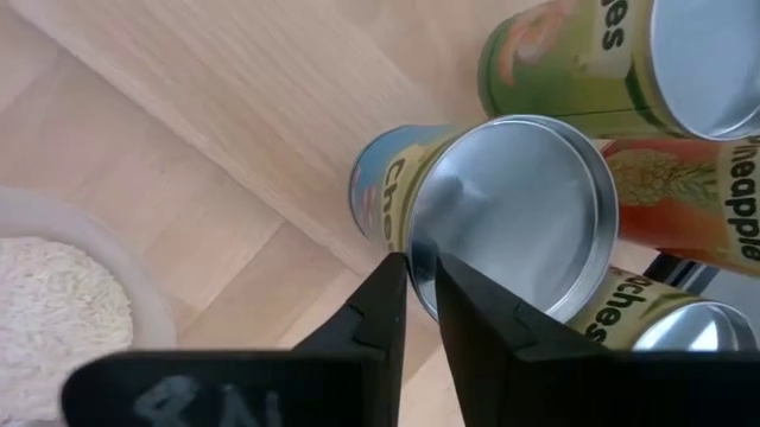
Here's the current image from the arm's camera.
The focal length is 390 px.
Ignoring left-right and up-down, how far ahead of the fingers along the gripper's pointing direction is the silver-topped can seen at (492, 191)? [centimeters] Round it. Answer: 1 cm
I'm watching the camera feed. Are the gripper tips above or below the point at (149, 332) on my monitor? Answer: above
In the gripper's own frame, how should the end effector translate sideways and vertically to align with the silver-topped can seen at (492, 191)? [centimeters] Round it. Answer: right by 2 cm; up by 2 cm
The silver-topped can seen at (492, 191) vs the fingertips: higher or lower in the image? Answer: higher
